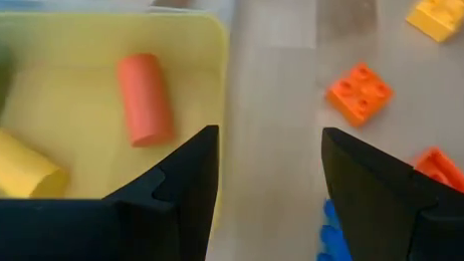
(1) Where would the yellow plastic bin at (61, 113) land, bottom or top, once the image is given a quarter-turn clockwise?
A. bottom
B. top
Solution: B.
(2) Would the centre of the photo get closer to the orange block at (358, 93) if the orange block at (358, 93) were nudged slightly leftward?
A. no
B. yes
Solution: B.
